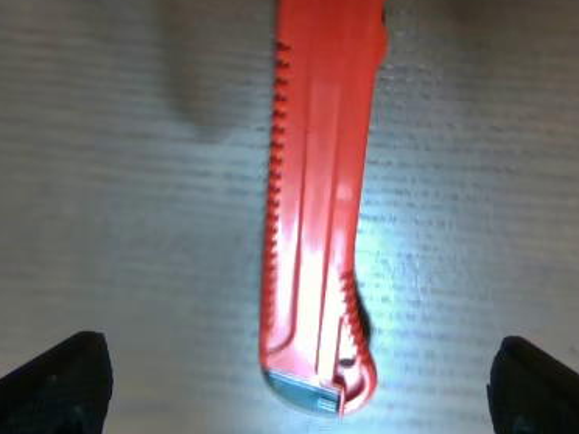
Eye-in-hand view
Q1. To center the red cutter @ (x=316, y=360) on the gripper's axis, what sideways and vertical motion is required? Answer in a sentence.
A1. You'd move 0.3 in to the right and 1.8 in down.

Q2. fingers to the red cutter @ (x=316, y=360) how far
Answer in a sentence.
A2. It measures 2.5 in.

